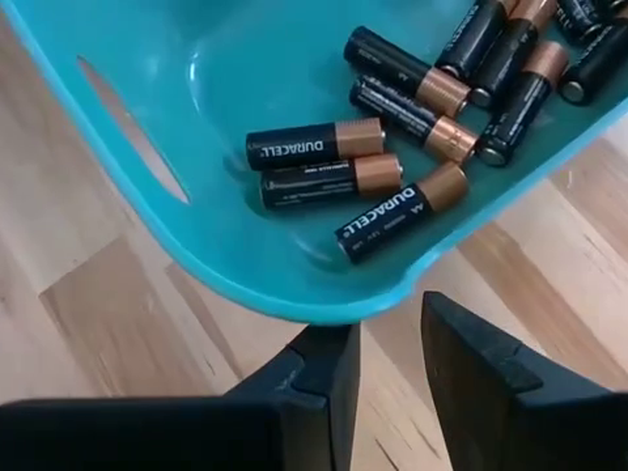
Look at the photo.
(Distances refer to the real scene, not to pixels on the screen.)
Q: Can you estimate how far the point at column 101, row 330 is from the point at column 389, row 30?
A: Best guess: 0.159 meters.
Q: Can you estimate how far the point at column 336, row 321 is from the point at column 196, row 291?
A: Best guess: 0.092 meters.
Q: Can you estimate how far the point at column 153, row 389 is from the point at column 518, row 164?
A: Best guess: 0.152 meters.
Q: depth of the point at column 101, row 330
A: Around 0.162 meters.
